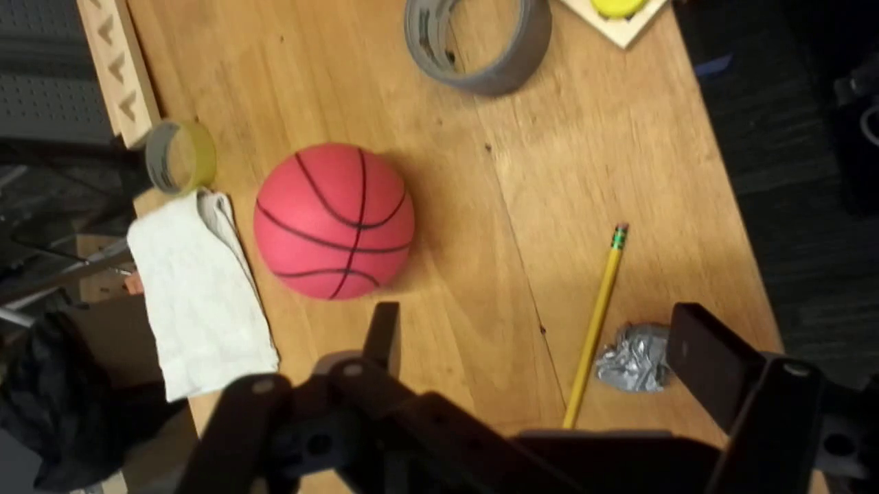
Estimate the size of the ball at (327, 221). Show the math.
Real size ≈ 10.9 cm
Edge pixels: (254, 221), (413, 221)
Size in the image = 413 - 254 = 159 px
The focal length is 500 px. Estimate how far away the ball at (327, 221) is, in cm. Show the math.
Distance = focal length · real size / size in the image = 500 · 10.9 / 159 = 34.3 cm
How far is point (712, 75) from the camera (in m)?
1.093
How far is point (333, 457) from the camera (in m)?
0.114
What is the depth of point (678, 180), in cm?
32.1
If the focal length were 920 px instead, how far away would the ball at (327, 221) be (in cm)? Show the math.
Distance = focal length · real size / size in the image = 920 · 10.9 / 159 = 63.1 cm
